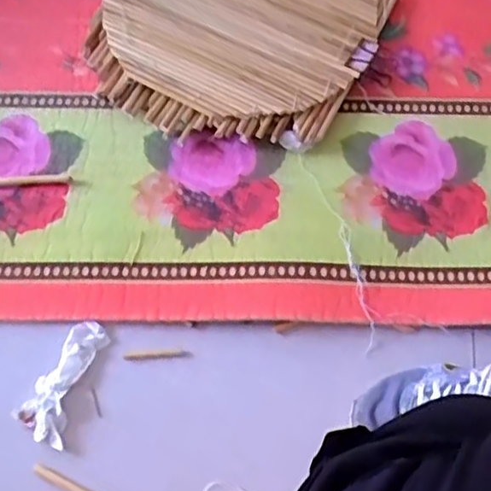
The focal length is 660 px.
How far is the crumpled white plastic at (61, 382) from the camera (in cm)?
64.2
